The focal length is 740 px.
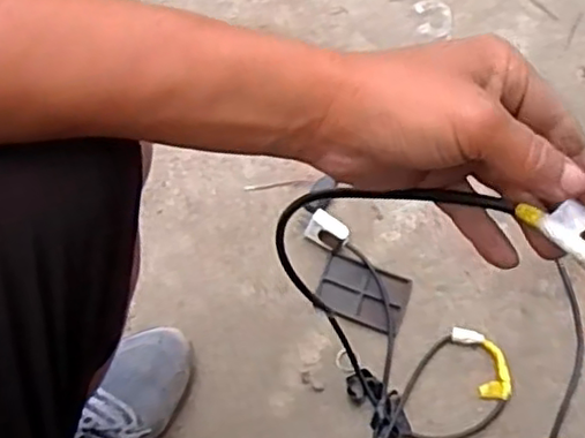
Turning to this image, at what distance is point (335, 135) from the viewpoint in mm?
320

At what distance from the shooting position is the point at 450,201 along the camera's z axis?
0.370 metres

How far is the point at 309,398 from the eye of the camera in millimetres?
737

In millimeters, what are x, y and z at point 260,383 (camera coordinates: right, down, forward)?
(-32, 165, 738)

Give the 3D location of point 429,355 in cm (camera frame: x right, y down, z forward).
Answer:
(14.0, 14.0, 75.7)

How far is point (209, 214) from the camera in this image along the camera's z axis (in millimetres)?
802

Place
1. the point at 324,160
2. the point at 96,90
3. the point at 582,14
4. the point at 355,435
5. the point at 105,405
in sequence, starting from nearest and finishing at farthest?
the point at 96,90 < the point at 324,160 < the point at 105,405 < the point at 355,435 < the point at 582,14

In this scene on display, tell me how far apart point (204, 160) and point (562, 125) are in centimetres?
53.8

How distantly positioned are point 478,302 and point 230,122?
1.720 ft

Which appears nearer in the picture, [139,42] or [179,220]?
[139,42]

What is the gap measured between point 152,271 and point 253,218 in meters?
0.122

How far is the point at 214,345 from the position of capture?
0.748 metres

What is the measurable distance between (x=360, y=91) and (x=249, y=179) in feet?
1.714

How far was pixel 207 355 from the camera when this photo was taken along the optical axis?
743mm

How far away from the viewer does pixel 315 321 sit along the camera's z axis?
2.502ft

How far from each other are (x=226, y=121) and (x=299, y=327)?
47.1 centimetres

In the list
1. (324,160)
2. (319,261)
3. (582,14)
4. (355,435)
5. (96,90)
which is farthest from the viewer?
(582,14)

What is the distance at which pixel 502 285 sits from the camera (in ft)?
2.554

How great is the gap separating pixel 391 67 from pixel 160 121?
10.1cm

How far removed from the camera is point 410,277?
0.789 meters

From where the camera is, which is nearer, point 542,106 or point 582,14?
point 542,106

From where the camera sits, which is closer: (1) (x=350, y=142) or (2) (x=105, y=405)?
(1) (x=350, y=142)

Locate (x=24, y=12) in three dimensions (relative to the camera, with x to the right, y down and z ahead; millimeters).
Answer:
(-107, -83, 292)
